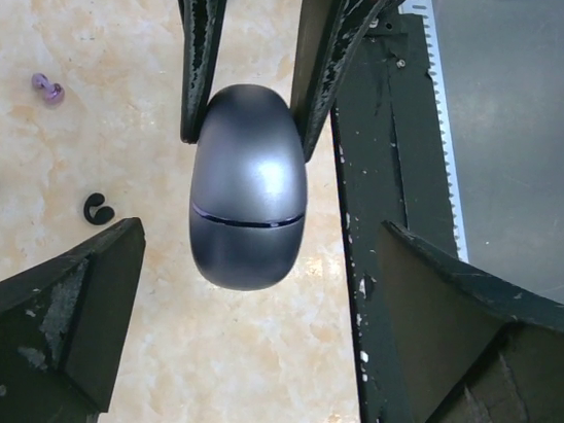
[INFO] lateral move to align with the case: 0.2 centimeters left
